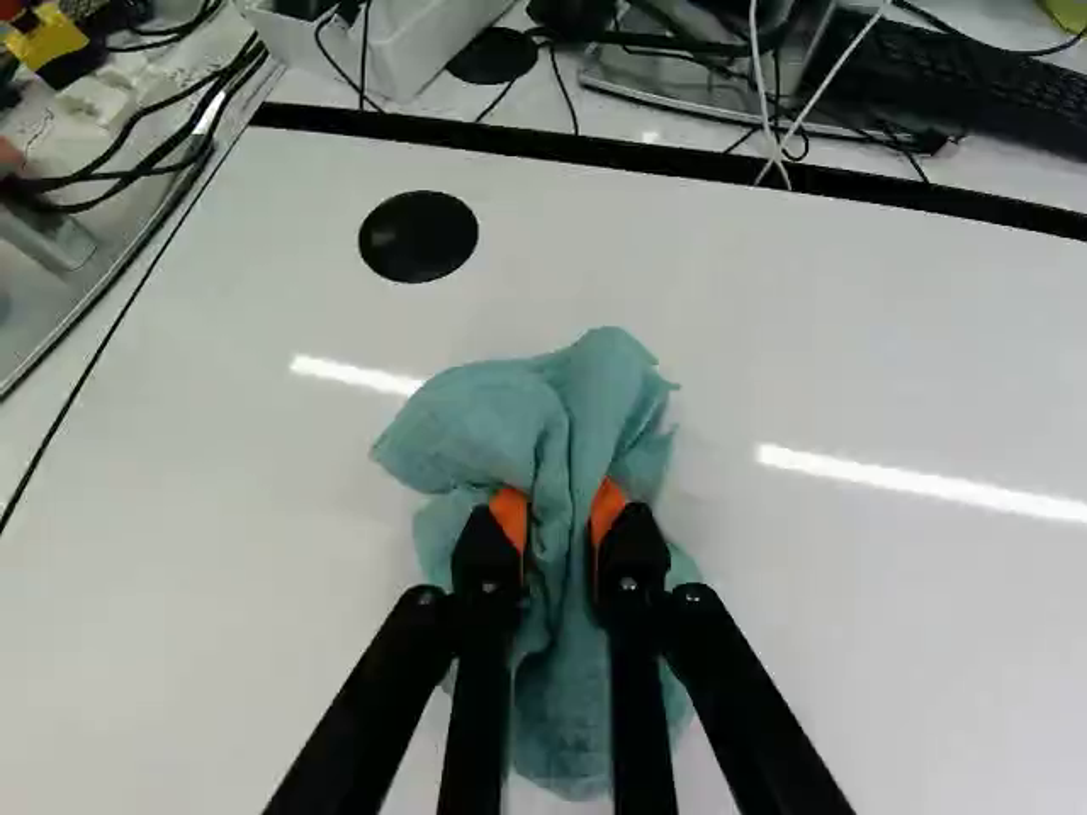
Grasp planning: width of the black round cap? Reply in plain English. The black round cap is roughly 87 mm across.
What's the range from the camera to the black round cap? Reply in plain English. The distance from the camera to the black round cap is 297 mm.
